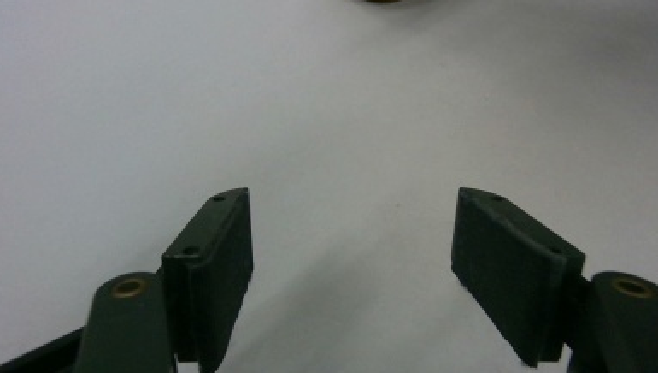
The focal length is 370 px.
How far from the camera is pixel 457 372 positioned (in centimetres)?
11.9

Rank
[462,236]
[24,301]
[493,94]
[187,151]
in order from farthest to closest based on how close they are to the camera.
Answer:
[493,94] > [187,151] > [24,301] > [462,236]

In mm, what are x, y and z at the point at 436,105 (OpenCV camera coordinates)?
(53, -40, 183)

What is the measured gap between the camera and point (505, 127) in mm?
176

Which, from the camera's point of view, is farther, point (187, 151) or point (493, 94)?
point (493, 94)

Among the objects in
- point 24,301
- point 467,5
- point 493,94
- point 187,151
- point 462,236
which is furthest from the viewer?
point 467,5

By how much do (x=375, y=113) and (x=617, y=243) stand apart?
0.367 ft

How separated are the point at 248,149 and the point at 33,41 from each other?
0.479ft

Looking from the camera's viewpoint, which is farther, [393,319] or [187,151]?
[187,151]

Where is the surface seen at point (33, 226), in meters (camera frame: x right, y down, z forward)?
(-0.115, 0.016, 0.140)

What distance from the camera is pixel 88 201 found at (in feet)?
0.48

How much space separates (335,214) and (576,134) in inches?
4.84

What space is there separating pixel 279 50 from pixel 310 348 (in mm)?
151

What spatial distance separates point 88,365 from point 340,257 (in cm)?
9.6

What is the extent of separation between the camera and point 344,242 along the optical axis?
0.14m

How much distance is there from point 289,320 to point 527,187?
113 millimetres

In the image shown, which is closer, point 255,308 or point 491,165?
point 255,308

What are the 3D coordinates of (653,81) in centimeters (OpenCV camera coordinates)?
(17.1, -5.5, 19.8)

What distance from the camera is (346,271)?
0.14m

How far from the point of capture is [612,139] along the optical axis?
0.17 meters

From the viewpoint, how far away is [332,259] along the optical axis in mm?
138

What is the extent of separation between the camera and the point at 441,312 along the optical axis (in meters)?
0.13

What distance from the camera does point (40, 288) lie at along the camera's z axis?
12.7 centimetres
